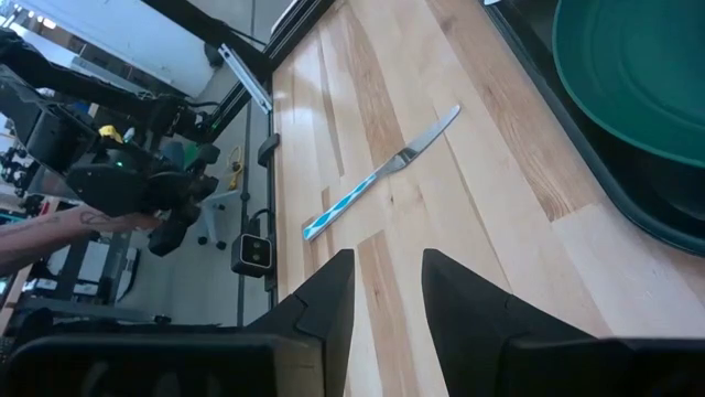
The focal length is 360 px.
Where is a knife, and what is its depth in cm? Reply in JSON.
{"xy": [420, 143], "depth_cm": 36.6}
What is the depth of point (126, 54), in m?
3.561
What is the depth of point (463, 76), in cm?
35.6
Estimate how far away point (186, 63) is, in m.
3.780
